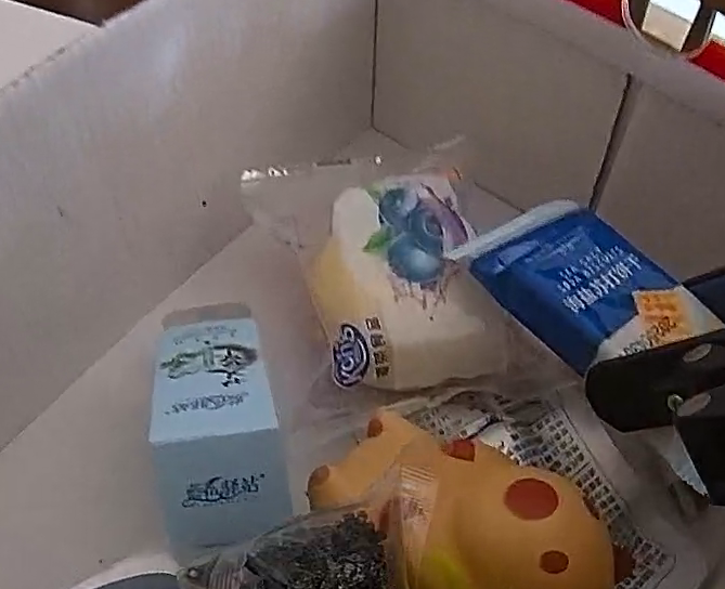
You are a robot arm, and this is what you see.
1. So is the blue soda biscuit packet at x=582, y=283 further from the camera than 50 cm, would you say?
no
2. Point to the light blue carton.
x=214, y=423
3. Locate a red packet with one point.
no red packet in view
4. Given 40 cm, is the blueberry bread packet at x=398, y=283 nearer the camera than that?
yes
